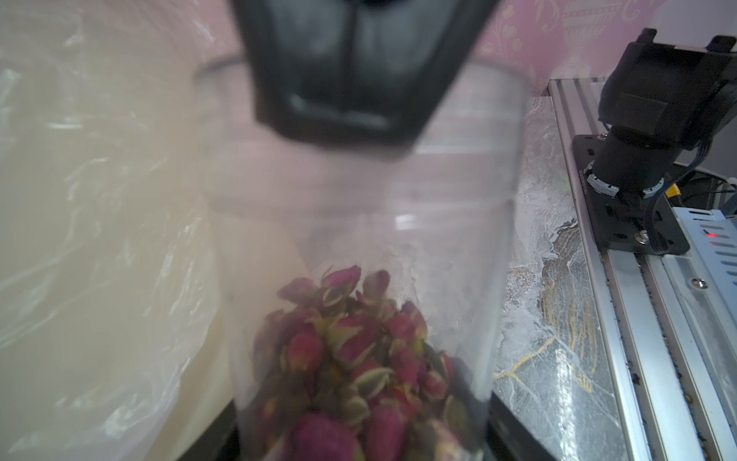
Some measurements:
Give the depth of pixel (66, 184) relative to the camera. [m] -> 0.073 metres or so.
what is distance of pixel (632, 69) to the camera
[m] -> Looks like 0.242 metres.
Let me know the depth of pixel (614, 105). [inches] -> Its depth is about 10.1 inches.
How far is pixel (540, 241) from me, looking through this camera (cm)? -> It's about 29.3 centimetres away.
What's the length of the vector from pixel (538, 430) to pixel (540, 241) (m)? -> It's about 0.177 metres.
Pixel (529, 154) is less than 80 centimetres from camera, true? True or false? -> True
